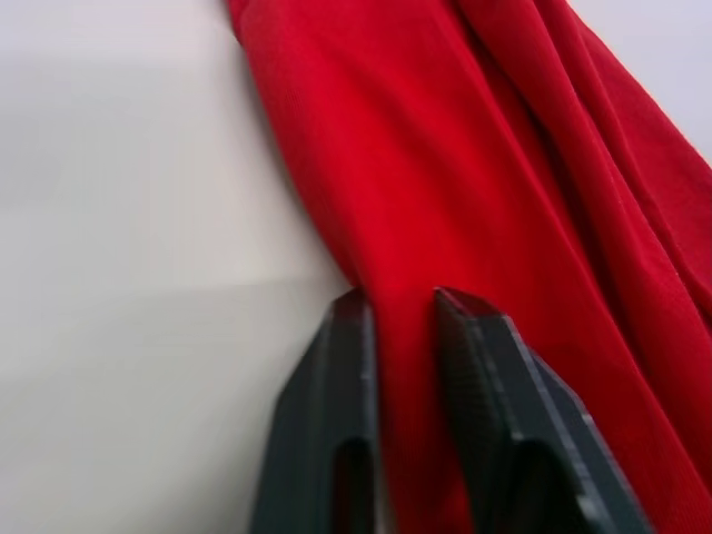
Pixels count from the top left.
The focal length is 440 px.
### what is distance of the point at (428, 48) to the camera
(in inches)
approximately 5.0 inches

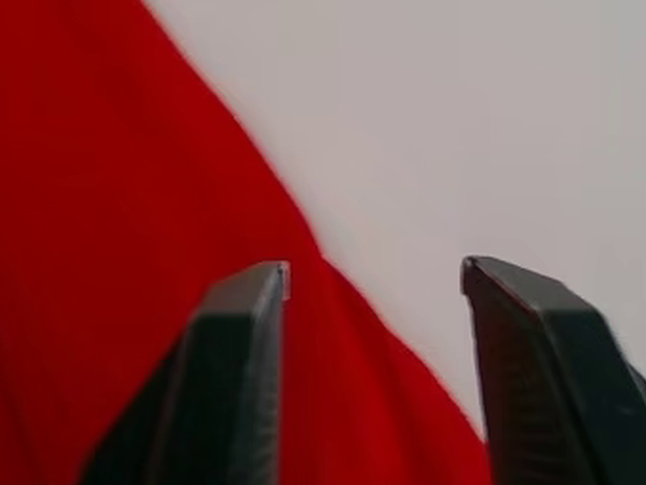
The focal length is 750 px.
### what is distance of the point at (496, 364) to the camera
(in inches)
approximately 3.3 inches

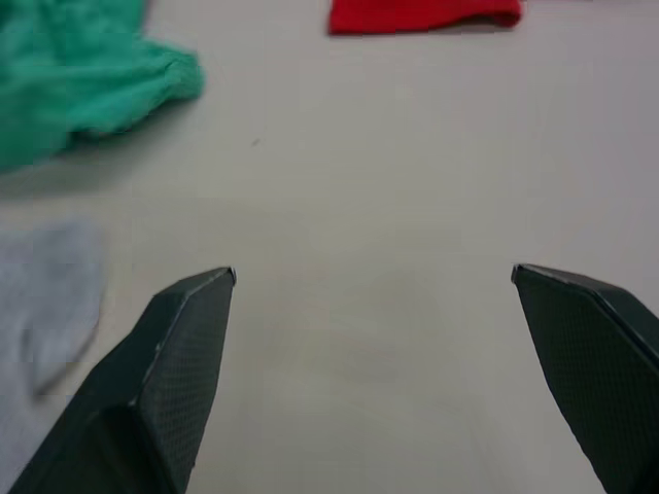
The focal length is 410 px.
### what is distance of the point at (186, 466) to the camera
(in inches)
approximately 2.6 inches

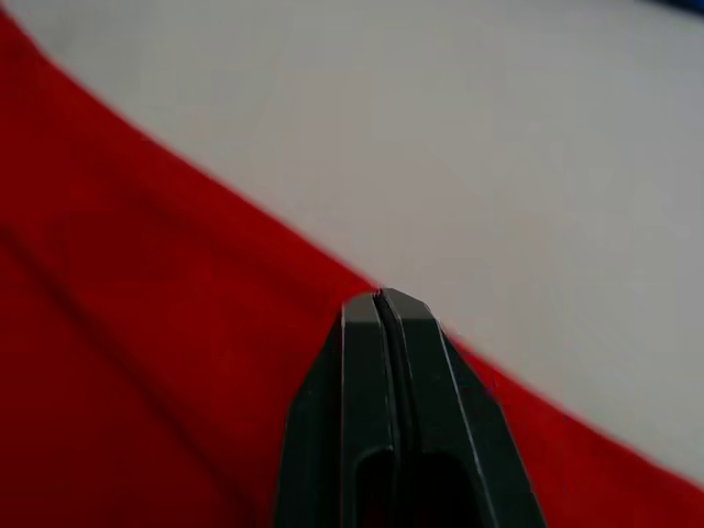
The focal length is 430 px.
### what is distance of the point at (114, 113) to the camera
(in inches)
approximately 7.4 inches

